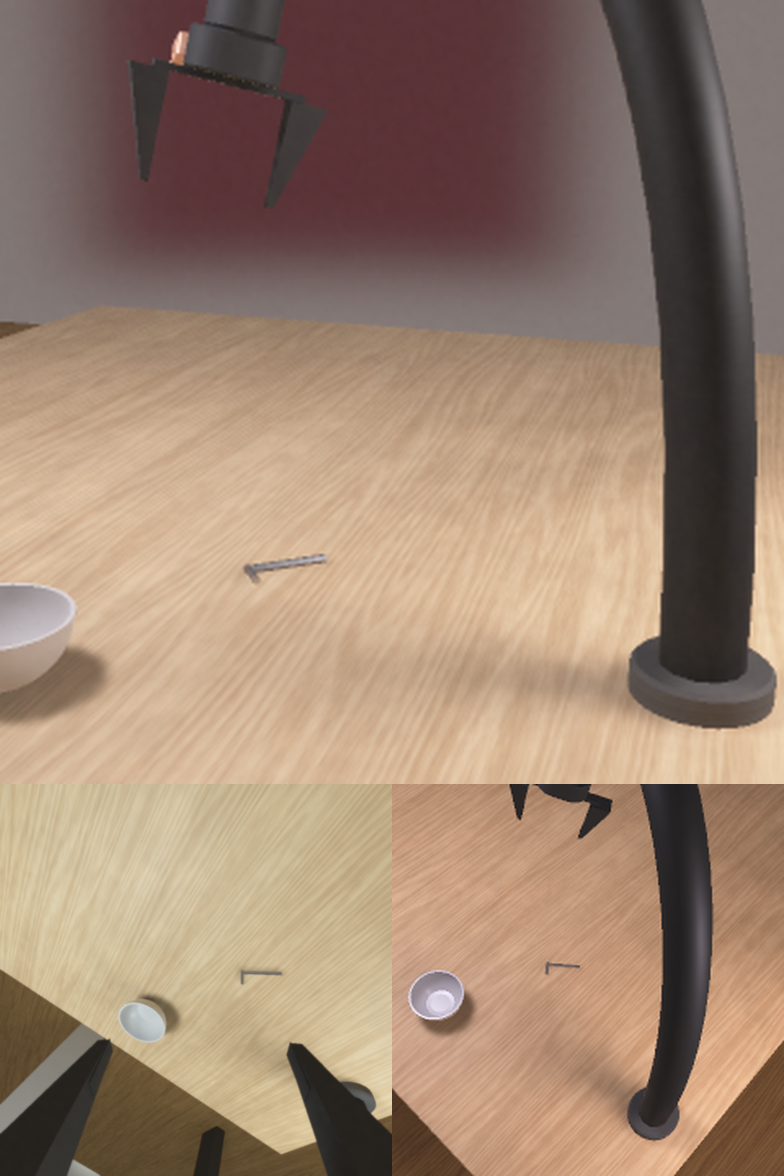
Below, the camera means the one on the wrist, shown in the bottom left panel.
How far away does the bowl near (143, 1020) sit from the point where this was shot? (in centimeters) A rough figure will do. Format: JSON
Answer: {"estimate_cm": 52}
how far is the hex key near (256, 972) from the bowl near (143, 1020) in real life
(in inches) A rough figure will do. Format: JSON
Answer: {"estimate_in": 11}
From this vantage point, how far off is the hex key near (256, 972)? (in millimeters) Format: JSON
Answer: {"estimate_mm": 403}
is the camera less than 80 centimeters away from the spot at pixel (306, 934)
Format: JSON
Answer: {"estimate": true}
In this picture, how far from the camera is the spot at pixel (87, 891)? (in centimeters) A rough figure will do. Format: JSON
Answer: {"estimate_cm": 41}
